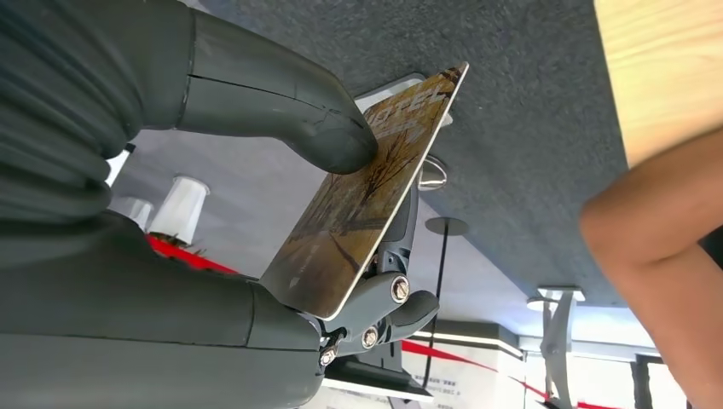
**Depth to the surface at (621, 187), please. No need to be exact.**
16 inches

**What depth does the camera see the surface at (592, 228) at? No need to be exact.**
17 inches

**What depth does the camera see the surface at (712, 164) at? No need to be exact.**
13 inches

